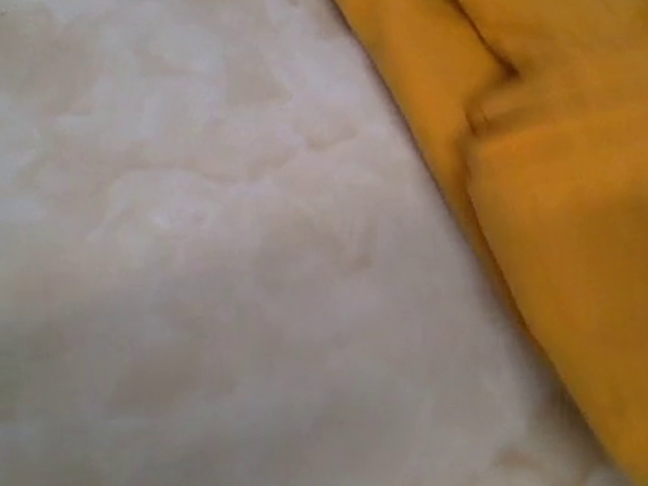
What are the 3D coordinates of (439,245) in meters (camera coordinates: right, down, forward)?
(0.036, 0.001, 0.231)

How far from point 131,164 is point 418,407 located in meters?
0.11

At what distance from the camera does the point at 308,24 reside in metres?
0.26

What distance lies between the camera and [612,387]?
21.4cm

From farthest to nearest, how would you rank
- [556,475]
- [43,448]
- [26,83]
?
[26,83] > [556,475] > [43,448]

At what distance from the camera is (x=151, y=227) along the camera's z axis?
214 millimetres

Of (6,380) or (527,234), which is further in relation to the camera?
(527,234)

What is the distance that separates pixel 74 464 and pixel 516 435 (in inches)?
4.72

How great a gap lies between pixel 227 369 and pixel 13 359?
57 mm

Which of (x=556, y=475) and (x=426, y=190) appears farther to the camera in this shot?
(x=426, y=190)

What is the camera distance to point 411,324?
0.711 feet

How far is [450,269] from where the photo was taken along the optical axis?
0.748 feet

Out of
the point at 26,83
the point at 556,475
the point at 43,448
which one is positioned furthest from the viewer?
the point at 26,83

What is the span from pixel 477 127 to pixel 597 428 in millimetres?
100

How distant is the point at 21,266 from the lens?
0.658ft

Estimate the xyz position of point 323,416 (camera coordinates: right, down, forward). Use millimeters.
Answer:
(0, 47, 199)

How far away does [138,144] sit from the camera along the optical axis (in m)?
0.23

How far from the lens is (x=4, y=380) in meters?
0.19

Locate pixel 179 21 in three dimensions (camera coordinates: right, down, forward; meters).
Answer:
(-0.051, -0.079, 0.252)

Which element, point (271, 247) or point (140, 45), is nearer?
point (271, 247)

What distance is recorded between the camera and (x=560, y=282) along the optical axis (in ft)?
0.73

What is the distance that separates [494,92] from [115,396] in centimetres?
15.7

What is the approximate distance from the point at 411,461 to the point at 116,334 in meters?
0.09
